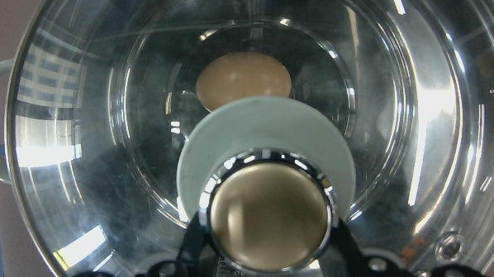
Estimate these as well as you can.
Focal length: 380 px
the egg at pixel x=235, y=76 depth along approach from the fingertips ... 10.4 centimetres
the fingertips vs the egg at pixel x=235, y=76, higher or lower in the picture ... lower
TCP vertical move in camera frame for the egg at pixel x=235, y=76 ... up
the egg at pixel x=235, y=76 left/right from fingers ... left: 1.2 centimetres
